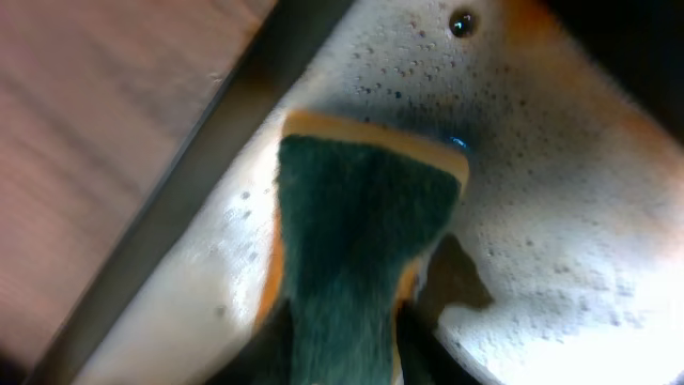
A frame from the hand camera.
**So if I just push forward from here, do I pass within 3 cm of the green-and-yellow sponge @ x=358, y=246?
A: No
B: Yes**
B

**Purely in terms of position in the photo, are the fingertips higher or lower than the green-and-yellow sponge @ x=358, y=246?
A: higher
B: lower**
B

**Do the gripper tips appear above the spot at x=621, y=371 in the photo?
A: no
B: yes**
B

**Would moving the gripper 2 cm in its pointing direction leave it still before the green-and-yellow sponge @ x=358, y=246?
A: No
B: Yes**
A

